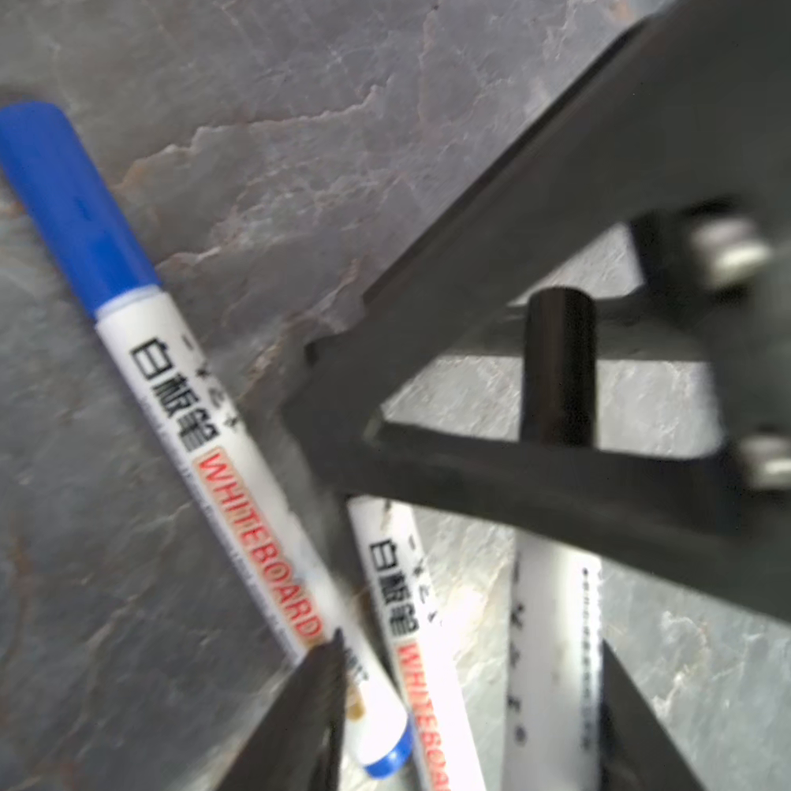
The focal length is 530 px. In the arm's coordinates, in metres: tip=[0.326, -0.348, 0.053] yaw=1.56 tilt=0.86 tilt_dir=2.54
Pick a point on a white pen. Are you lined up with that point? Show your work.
White pen: pixel (31, 136)
Spot straight below the gripper: (444, 679)
Gap right in the picture ≈ -0.071 m
Gap up in the picture ≈ 0.086 m
Picture right, in the arm's axes = (cos(yaw), sin(yaw)) = (cos(1.56), sin(1.56)) = (0.011, 1.000)
Picture up, in the arm's axes = (-sin(yaw), cos(yaw)) = (-1.000, 0.011)
Move = gap right × picture right + gap up × picture up = -0.071 × (0.011, 1.000) + 0.086 × (-1.000, 0.011) = (-0.087, -0.070) m
Goal = tip + move = (0.326, -0.348) + (-0.087, -0.070) = (0.239, -0.418) m
Length of the move = √((-0.087)² + (-0.070)²) = 0.112 m
Lined up (within 0.02 m)? 0.112 ≥ 0.02, so no
